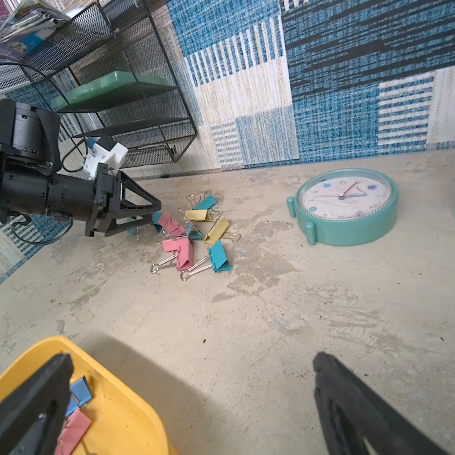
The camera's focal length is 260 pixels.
Prompt: Of the teal clip @ (220, 264) or the round teal clock, which one would someone be wrong to call the one on the left in this photo?
Response: The round teal clock.

Prompt: Which way would a fan aimed from the round teal clock at the pink clip @ (179, 245) push the air, right or left as seen by the camera?
Response: Left.

